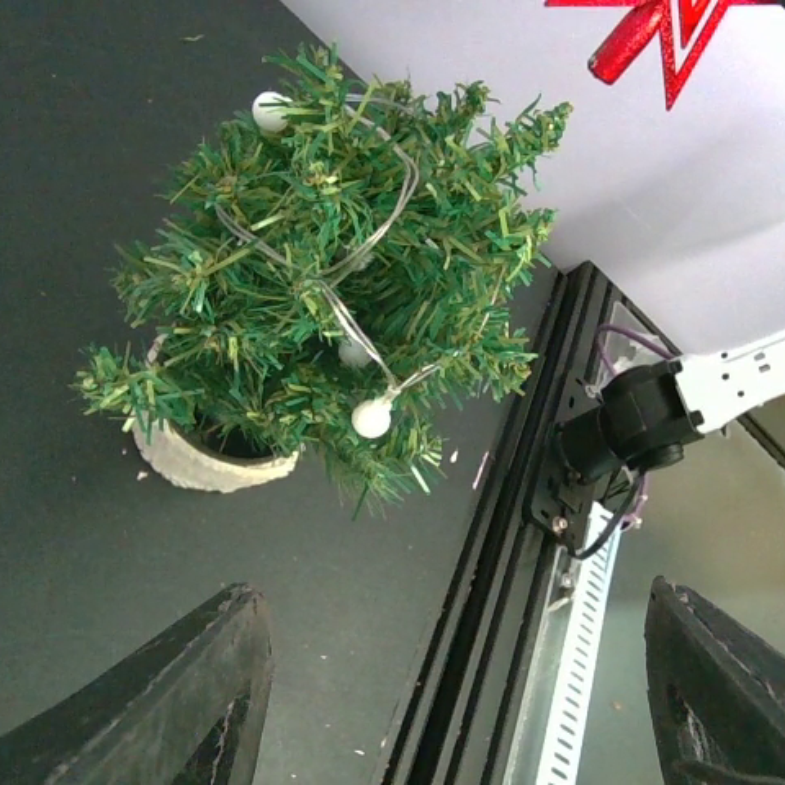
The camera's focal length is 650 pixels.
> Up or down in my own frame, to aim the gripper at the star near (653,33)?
Up
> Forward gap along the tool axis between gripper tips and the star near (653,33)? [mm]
164 mm
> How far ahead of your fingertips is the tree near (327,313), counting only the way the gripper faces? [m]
0.147 m
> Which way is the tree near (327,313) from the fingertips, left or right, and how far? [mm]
49 mm to the left
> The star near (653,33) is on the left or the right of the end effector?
Right
